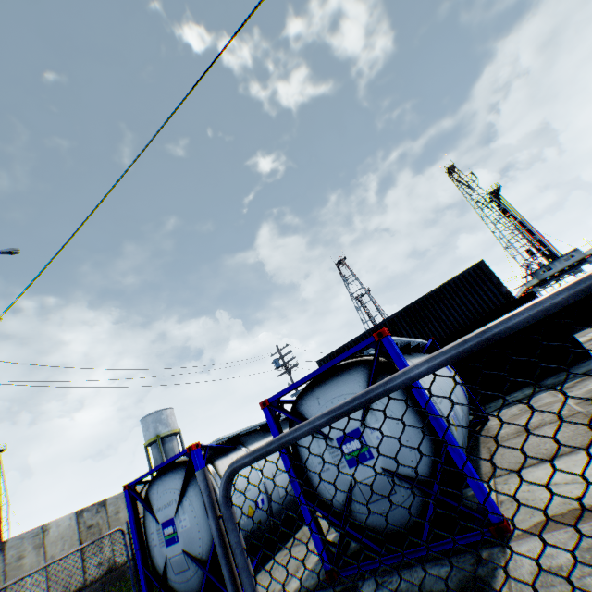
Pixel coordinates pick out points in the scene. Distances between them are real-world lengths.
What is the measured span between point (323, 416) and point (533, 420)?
8690 millimetres

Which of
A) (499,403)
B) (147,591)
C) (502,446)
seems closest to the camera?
(502,446)

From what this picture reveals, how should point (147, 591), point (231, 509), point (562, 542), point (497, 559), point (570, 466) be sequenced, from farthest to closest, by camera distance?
1. point (147, 591)
2. point (570, 466)
3. point (497, 559)
4. point (562, 542)
5. point (231, 509)

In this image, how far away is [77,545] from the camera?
12.9m

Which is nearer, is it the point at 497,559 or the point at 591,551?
the point at 591,551

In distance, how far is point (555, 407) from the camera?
7.49 m

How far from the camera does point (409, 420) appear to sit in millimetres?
4676

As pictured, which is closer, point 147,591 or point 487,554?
point 487,554

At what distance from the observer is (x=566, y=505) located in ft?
12.3

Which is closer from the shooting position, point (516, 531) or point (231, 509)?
point (231, 509)

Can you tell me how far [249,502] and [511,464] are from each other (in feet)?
18.7

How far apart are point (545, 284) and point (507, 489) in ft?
191

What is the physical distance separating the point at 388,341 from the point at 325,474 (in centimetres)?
259

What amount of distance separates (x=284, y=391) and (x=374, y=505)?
7.64 feet

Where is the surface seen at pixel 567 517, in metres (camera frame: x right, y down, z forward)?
(3.23, 2.64, 3.52)

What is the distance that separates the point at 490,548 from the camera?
3.66 meters

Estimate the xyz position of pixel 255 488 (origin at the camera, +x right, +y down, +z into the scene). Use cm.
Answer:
(-102, 487, 748)

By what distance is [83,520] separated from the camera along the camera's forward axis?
13555 millimetres

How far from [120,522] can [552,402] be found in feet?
61.6

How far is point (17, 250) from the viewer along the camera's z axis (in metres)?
8.84

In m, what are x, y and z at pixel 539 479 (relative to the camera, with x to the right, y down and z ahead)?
(3.81, 2.87, 4.62)

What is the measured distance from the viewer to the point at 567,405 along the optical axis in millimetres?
7188

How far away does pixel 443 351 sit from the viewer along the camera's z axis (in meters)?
1.19
